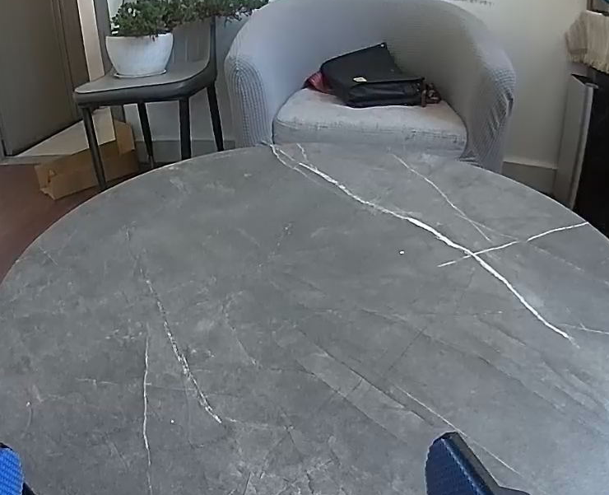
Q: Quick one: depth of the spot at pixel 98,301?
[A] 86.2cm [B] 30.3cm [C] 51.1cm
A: [B] 30.3cm
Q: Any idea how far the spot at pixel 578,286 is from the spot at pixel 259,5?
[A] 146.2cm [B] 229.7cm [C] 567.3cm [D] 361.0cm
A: [A] 146.2cm
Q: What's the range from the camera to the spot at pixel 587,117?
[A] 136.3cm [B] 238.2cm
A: [A] 136.3cm
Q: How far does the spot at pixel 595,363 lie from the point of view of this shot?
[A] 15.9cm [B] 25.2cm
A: [B] 25.2cm
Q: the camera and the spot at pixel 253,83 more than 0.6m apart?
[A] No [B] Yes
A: [B] Yes
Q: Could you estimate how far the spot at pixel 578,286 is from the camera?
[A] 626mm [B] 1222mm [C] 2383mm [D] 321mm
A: [D] 321mm
